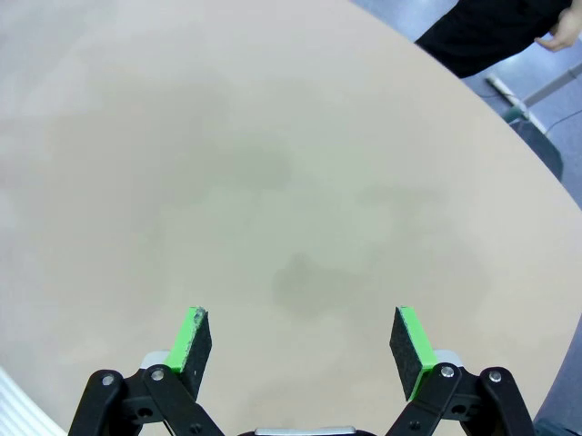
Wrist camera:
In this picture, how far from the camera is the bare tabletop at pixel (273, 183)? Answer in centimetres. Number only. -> 29.5
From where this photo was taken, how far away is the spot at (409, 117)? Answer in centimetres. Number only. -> 32.2
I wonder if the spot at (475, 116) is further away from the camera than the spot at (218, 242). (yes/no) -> yes
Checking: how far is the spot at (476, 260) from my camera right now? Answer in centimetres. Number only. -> 31.0
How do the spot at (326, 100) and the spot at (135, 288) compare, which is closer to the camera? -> spot at (135, 288)
